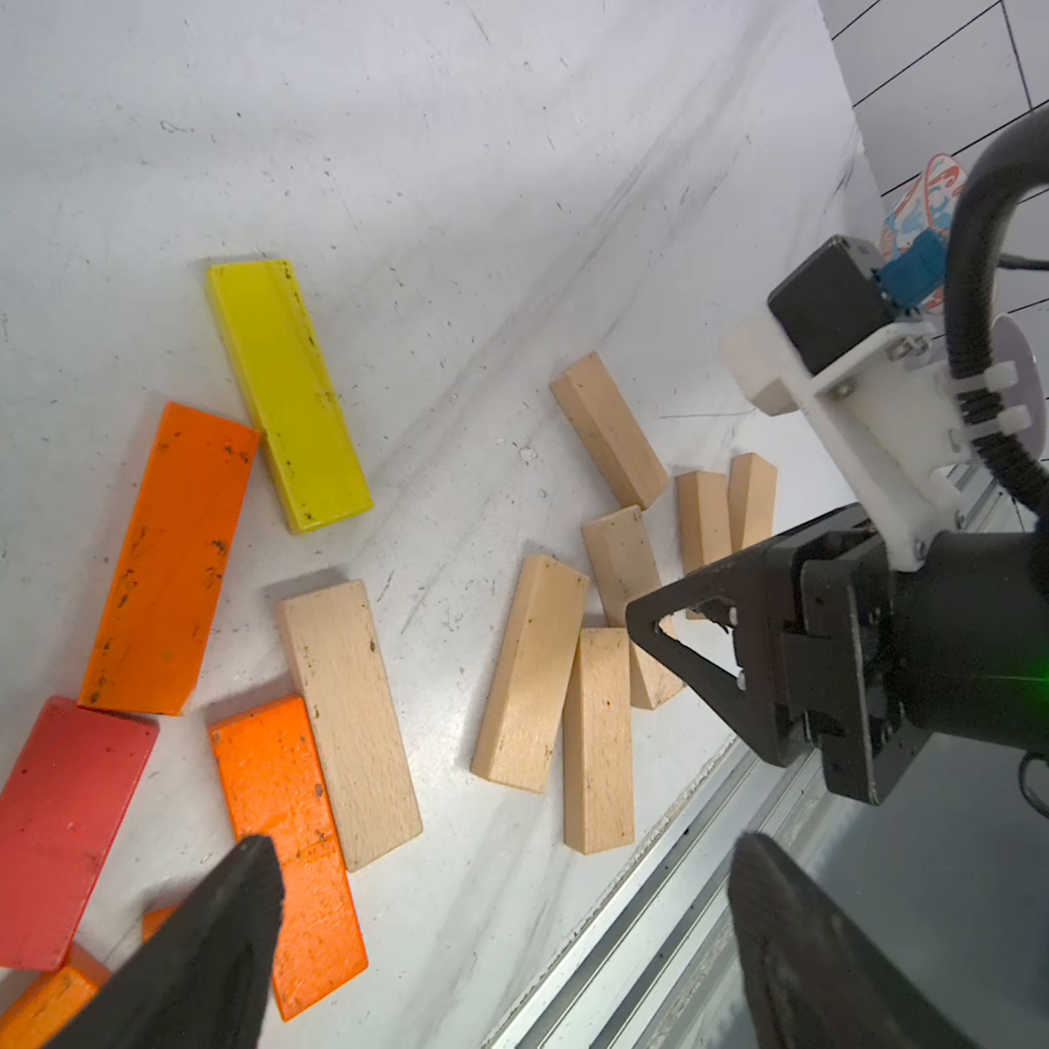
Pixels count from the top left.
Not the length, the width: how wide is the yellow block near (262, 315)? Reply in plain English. Just about 2.9 cm.
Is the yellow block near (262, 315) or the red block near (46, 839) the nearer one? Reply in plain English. The red block, it seems.
